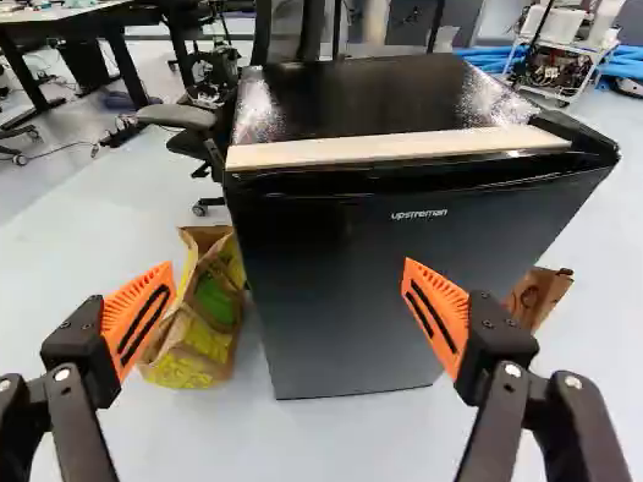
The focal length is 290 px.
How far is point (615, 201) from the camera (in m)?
1.422
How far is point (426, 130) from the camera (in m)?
0.385
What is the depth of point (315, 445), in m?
0.771
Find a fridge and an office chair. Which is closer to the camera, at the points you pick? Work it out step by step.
Fridge: pixel (356, 290), depth ~ 46.7 cm
Office chair: pixel (282, 15), depth ~ 72.7 cm
Depths: 46.7 < 72.7
Closer: fridge
